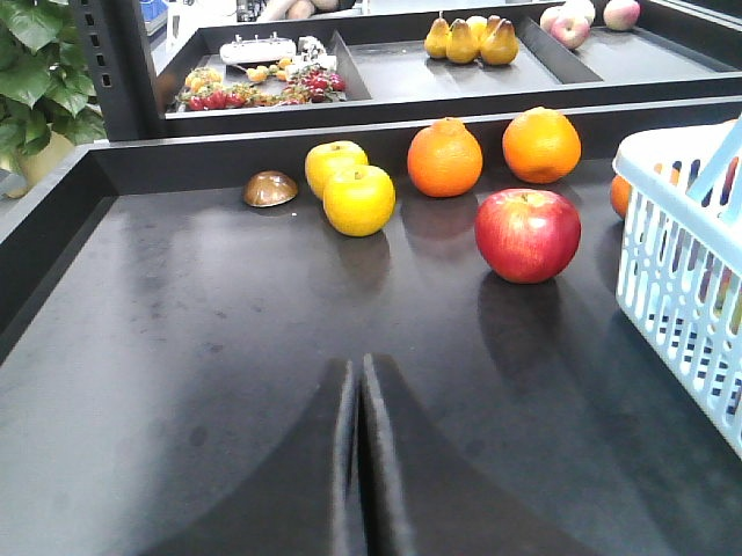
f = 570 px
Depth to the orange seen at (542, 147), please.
Roughly 70.1cm
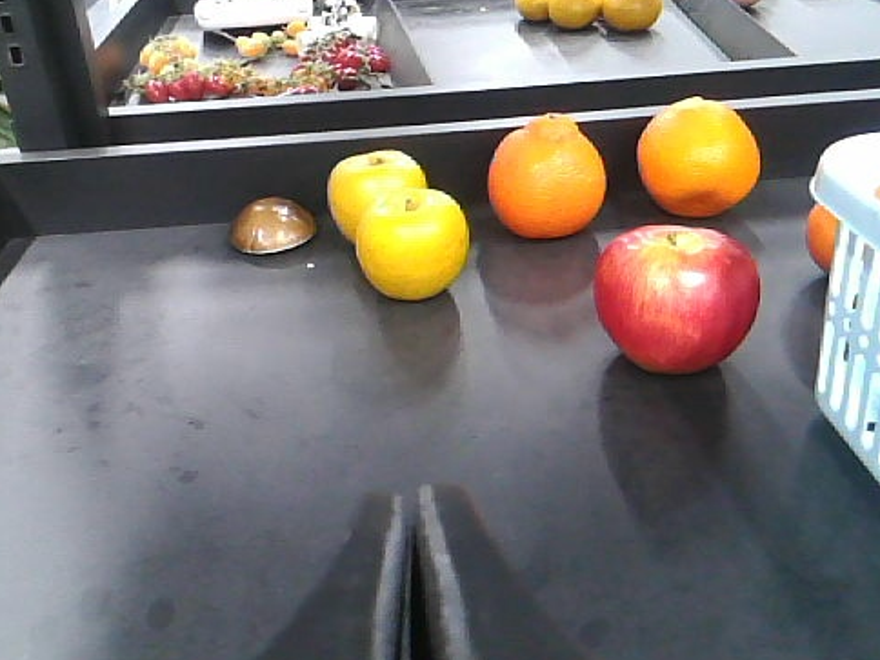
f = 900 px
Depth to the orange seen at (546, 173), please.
Roughly 69.2cm
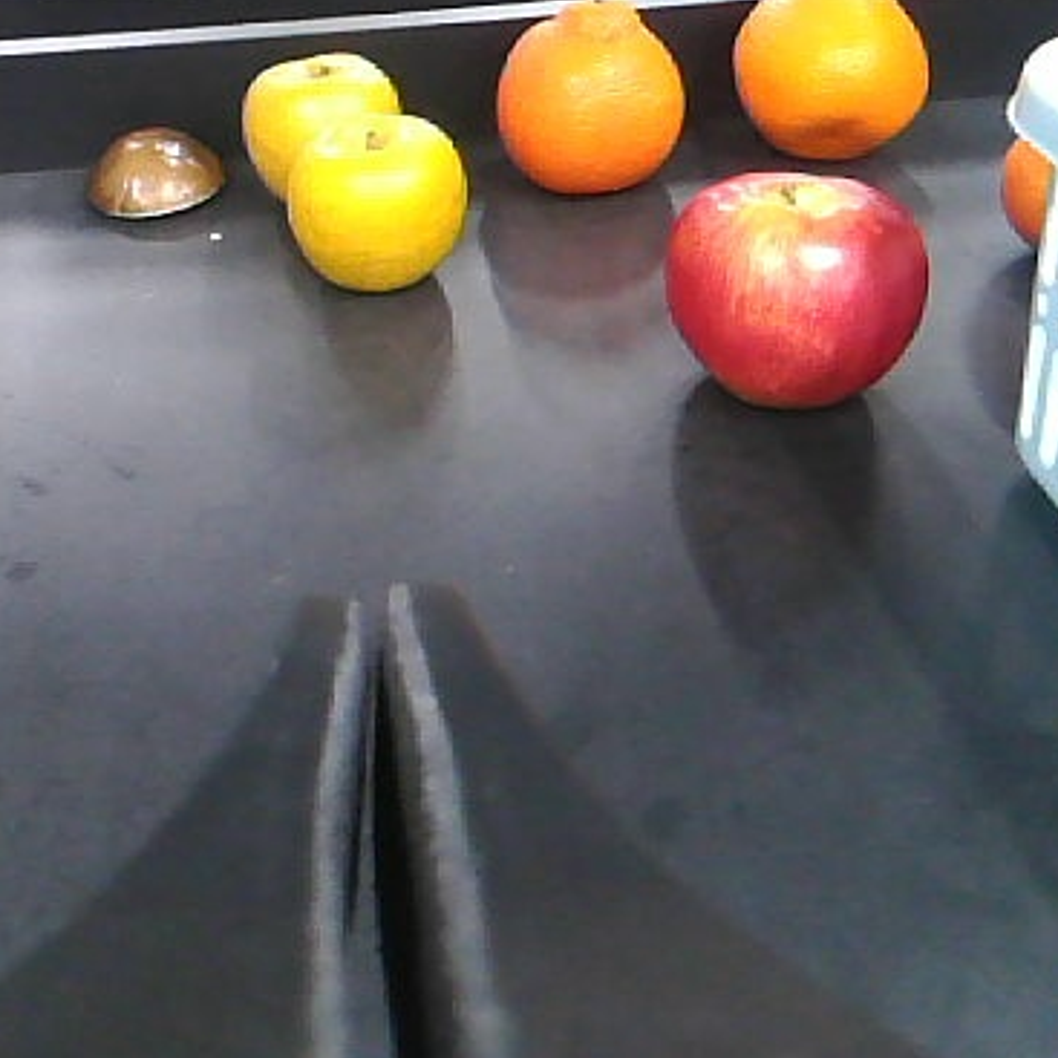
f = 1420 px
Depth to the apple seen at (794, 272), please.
Roughly 52.0cm
